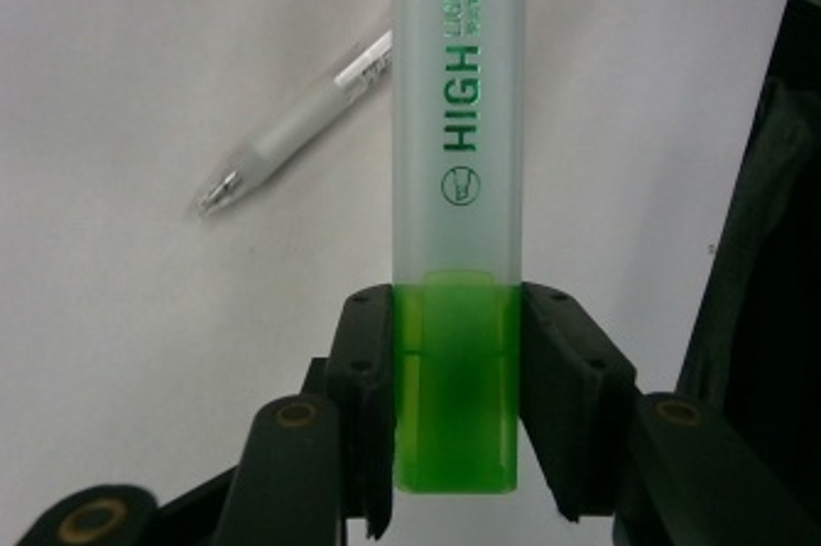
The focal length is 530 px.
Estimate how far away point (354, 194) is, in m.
0.16
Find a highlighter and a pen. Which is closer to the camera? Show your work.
Highlighter: at (457, 33), depth ≈ 8.2 cm
Pen: at (341, 86), depth ≈ 15.5 cm
Compare the depths: 8.2 < 15.5
Closer to the camera: highlighter
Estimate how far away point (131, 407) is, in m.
0.15
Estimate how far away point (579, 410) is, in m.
0.07
